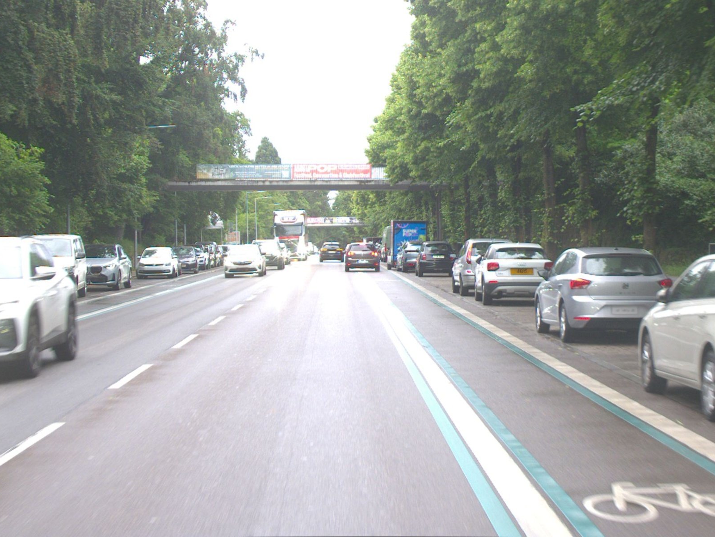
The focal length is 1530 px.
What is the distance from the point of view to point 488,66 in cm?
4331

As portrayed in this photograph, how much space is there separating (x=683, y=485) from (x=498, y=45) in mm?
32878

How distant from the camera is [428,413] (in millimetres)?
13535

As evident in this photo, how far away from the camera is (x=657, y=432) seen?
12.2m

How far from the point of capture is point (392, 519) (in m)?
8.43

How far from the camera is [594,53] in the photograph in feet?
121

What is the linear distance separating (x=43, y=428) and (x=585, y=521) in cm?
560

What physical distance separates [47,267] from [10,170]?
113 feet

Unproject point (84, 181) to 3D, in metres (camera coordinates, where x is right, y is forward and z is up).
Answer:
(-11.20, 62.82, 3.52)

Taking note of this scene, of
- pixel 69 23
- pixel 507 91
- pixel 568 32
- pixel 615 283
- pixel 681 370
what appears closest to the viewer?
pixel 681 370

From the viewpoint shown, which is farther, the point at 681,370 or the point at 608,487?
the point at 681,370

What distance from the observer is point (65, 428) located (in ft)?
40.6

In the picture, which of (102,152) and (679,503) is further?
(102,152)

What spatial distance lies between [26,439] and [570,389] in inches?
247

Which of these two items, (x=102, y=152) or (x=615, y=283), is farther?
(x=102, y=152)

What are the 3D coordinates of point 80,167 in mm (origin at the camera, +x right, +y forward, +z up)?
(-11366, 62942, 4132)

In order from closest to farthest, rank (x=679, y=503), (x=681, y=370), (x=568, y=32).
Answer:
(x=679, y=503) < (x=681, y=370) < (x=568, y=32)

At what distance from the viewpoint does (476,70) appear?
1710 inches

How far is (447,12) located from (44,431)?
33.7 metres

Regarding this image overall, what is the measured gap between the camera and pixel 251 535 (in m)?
8.00

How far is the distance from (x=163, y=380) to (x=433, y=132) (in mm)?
50930

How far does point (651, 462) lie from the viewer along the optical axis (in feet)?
34.5

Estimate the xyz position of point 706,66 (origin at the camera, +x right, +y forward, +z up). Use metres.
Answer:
(6.19, 27.15, 3.56)
